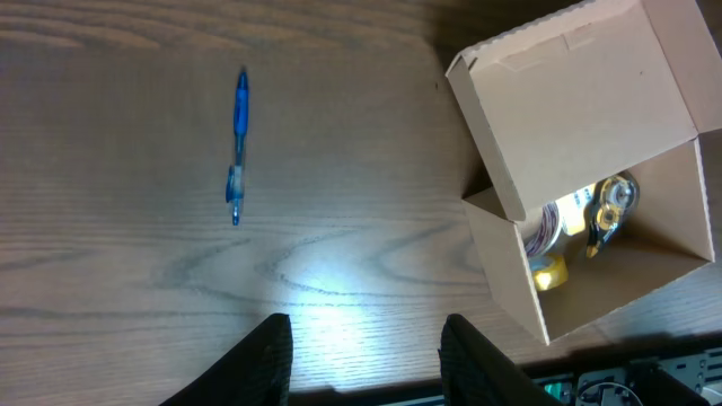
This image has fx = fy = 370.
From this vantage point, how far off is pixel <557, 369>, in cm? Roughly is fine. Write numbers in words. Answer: forty-seven centimetres
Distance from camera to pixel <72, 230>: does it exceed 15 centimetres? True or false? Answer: true
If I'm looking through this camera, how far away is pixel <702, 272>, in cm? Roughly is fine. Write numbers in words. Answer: forty-nine centimetres
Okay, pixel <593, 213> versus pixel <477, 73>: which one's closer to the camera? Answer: pixel <477, 73>
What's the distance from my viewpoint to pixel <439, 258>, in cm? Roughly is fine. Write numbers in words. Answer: forty-one centimetres
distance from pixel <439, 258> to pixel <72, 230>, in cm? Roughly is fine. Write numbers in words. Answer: thirty-six centimetres
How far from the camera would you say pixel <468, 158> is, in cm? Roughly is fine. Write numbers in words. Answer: thirty-nine centimetres
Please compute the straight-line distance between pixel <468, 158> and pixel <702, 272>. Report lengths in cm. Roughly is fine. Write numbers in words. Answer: thirty-nine centimetres
